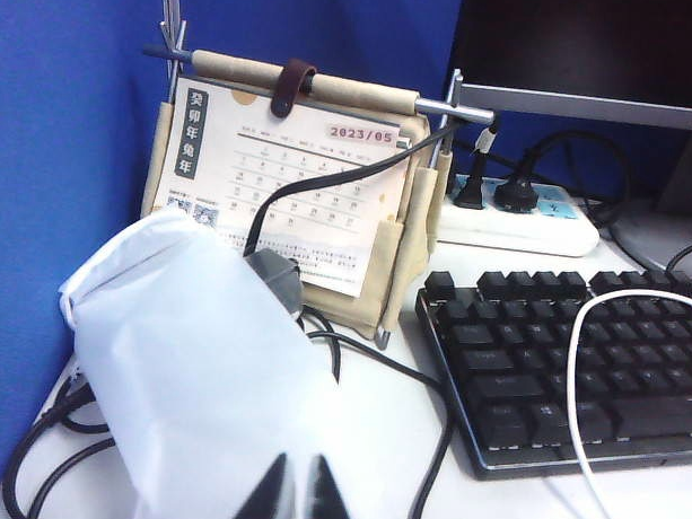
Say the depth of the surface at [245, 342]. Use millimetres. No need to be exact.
Its depth is about 247mm.
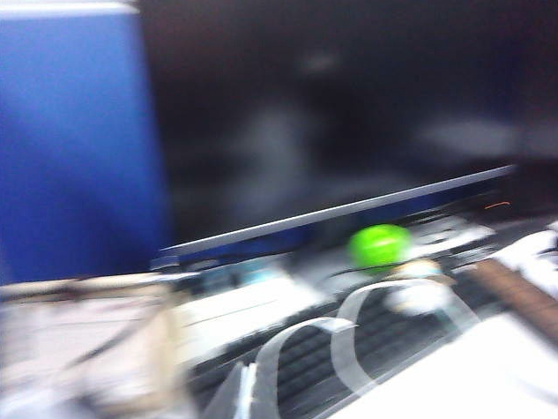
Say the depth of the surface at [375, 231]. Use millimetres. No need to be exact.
Its depth is about 660mm.
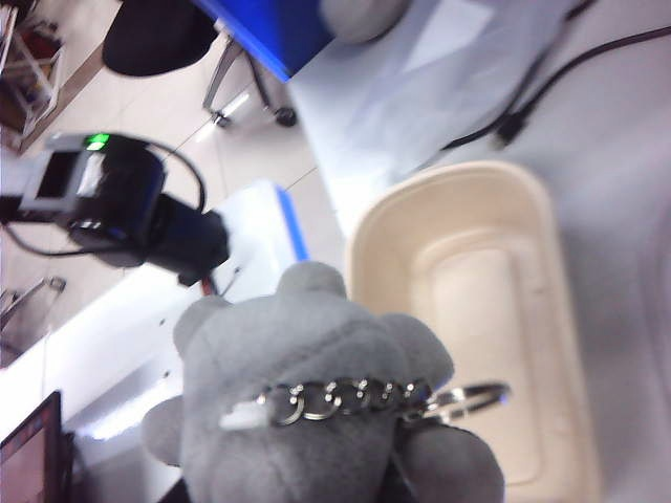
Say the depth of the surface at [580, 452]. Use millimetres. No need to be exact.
Its depth is about 183mm.
